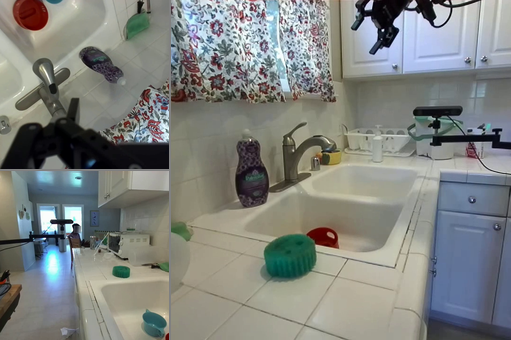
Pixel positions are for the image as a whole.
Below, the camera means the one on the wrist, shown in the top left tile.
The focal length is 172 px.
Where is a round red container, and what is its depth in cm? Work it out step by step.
Position in the image: (31, 23)
Endpoints: (13, 15), (48, 15)
Span in pixels = 48 − 13 = 35 px
True span ≈ 13.2 cm
Depth = focal length × true span / span in pixels = 172 × 13.2 / 35 = 64.9 cm
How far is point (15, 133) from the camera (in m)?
0.712
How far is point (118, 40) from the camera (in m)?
0.796
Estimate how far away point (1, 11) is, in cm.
64.6
